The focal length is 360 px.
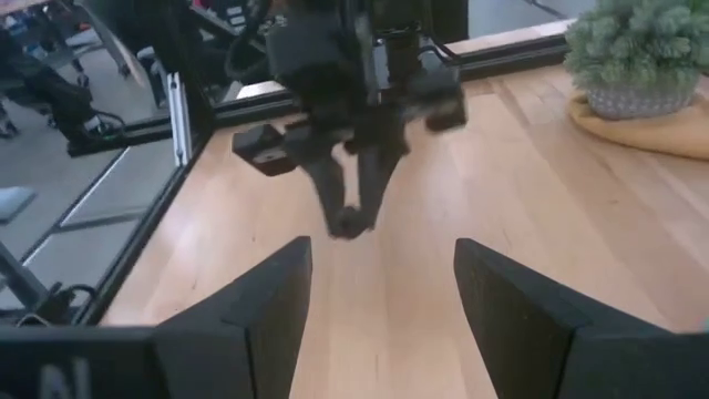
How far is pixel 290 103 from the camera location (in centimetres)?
61.3

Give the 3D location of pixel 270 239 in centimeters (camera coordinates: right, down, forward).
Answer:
(-8.9, 4.7, 38.7)

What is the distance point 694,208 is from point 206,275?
0.453m

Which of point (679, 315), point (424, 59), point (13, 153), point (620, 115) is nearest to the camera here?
point (679, 315)

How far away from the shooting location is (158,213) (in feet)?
1.544

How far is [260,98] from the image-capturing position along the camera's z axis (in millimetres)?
650

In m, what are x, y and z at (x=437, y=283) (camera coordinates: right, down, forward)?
(0.071, 0.073, 0.302)

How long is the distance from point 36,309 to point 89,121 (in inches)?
18.78

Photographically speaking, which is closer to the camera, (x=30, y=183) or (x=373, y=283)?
(x=373, y=283)

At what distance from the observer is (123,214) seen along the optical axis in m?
2.004

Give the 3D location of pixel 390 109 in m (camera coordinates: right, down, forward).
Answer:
(0.026, -0.061, 0.251)

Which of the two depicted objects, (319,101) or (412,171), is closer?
(319,101)

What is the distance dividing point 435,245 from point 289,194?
197 mm

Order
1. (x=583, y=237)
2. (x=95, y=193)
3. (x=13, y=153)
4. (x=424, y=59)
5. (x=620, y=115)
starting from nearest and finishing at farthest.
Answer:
(x=583, y=237), (x=620, y=115), (x=424, y=59), (x=95, y=193), (x=13, y=153)

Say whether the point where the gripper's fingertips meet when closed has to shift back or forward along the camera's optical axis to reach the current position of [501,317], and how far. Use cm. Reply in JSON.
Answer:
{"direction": "back", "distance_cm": 2.9}

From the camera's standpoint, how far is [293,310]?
7.8cm

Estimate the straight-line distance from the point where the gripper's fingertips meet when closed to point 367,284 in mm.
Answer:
216

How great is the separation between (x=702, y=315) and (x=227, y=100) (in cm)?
67.9

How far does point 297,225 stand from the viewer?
0.397 metres

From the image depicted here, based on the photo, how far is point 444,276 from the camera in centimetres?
30.6

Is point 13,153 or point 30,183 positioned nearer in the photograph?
point 30,183

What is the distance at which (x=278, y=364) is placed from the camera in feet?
0.232

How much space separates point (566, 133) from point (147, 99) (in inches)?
134.27

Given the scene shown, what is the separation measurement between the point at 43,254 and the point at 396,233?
7.441ft

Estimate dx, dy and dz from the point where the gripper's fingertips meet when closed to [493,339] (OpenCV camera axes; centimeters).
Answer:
(2.3, 1.5, -2.5)

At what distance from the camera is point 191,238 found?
1.372ft

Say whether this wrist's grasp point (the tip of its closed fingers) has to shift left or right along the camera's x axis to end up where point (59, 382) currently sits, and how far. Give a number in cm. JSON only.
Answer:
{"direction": "left", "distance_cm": 3.9}
